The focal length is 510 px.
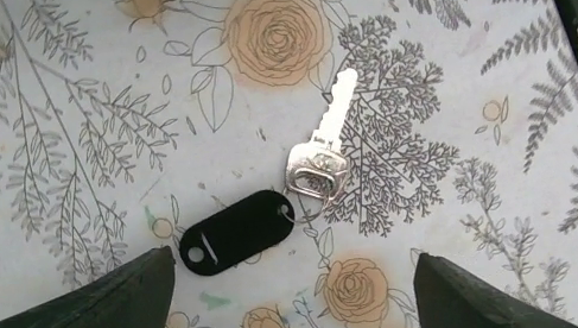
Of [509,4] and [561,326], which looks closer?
[561,326]

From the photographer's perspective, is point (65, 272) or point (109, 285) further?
point (65, 272)

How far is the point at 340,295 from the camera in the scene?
0.203 meters

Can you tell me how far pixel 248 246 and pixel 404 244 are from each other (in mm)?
62

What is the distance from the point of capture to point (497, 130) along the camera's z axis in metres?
0.204

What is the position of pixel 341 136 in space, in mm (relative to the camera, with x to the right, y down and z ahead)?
(21, -11, 205)

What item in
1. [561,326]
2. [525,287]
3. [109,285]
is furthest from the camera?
[525,287]

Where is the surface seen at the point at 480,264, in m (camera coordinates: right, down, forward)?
(0.077, 0.041, 0.202)

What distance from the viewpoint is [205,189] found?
205mm

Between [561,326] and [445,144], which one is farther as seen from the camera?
[445,144]

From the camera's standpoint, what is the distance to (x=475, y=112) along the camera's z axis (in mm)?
204

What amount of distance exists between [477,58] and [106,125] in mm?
150

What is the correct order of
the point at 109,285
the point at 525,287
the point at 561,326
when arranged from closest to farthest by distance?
the point at 561,326
the point at 109,285
the point at 525,287

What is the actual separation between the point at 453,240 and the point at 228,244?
0.091 m

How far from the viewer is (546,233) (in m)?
0.202

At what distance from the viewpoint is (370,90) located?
0.205 m

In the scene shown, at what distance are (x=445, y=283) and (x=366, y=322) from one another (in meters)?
0.092

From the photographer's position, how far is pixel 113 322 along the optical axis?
4.06 inches

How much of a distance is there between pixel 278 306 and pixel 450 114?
0.338 feet

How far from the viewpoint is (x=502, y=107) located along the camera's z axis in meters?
0.204

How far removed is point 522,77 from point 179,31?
0.451 ft

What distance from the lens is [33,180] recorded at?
20.6 centimetres

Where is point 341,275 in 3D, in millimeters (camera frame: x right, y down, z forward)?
(21, 45, 203)
